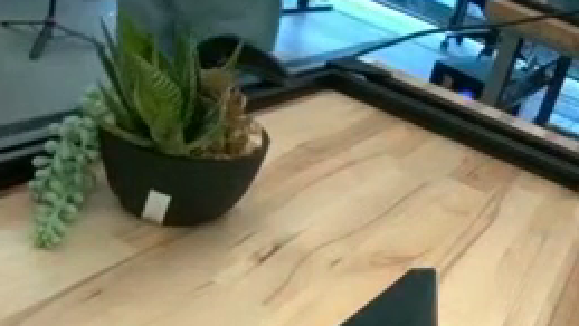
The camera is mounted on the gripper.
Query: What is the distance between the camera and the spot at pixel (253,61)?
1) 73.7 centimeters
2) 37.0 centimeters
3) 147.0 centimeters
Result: 1
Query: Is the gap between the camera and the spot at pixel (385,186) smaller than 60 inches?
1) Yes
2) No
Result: 1
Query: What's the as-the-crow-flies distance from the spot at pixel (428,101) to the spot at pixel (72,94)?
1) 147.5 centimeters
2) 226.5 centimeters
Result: 2
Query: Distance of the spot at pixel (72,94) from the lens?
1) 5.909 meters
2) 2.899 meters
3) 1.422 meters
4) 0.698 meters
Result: 2
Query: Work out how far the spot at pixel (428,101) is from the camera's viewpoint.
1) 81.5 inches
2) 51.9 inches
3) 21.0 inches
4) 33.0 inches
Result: 4
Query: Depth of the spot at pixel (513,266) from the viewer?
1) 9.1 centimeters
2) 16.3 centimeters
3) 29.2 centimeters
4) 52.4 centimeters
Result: 4
